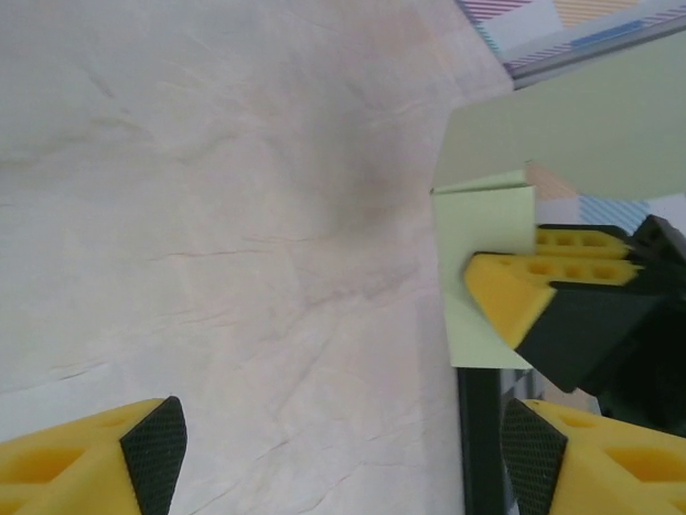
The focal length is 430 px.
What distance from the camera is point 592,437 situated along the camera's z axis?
0.235ft

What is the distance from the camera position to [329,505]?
0.28m

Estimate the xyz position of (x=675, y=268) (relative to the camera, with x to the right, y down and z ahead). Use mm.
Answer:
(132, 4, 171)

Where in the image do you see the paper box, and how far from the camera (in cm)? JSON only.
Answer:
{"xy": [490, 247], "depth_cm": 18.9}

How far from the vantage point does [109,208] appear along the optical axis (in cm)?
17.6

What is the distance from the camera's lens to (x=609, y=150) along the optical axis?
15.5cm

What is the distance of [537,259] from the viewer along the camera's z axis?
18.2 cm

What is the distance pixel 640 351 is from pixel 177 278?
20.1cm

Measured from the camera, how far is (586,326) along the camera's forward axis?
16.8 cm

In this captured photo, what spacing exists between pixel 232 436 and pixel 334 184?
0.17 meters

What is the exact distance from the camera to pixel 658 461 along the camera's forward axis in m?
0.07

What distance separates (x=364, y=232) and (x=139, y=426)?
257mm

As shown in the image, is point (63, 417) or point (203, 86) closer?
point (63, 417)

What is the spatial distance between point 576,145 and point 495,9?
1.646 feet

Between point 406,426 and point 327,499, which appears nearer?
point 327,499

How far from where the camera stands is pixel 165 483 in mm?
86

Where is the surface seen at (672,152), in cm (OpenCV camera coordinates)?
(11.1, -3.5, 14.6)
